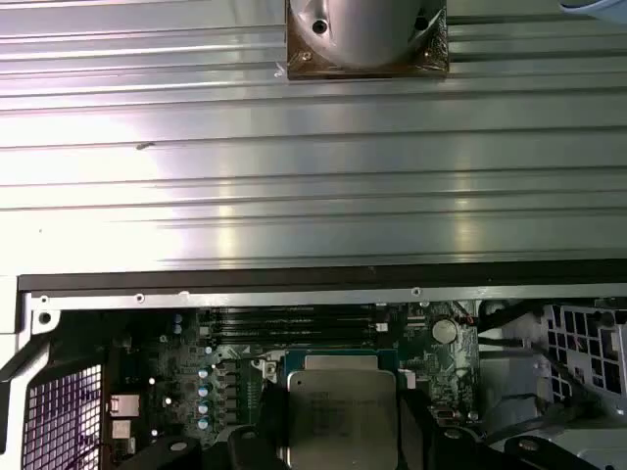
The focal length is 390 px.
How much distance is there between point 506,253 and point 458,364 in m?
0.115

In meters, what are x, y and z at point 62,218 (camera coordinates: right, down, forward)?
(-0.246, -0.021, 0.375)

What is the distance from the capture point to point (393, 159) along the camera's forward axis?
37.5 cm

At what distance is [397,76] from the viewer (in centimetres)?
37.9

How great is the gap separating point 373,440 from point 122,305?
136 millimetres

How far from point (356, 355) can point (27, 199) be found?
384 mm

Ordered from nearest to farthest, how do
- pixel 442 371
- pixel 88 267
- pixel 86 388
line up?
pixel 86 388
pixel 442 371
pixel 88 267

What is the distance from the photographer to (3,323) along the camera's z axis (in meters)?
0.193

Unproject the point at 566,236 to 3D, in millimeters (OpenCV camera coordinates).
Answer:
(238, -4, 360)

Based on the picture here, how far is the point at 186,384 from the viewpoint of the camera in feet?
1.093

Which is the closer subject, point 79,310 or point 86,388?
point 79,310

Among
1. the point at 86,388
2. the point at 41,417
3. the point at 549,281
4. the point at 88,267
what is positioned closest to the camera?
the point at 549,281

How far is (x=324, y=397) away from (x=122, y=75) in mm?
386

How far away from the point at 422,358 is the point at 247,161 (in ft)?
0.798

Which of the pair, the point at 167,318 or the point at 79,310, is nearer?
the point at 79,310

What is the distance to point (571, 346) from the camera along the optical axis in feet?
0.992

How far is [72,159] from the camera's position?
0.380 m

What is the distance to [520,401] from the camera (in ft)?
1.102

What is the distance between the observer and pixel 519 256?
1.183ft

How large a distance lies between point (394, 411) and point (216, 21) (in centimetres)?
40.6

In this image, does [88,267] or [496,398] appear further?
[88,267]

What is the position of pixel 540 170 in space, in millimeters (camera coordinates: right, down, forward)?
(217, -67, 368)

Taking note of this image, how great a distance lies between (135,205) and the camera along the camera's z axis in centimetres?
37.5
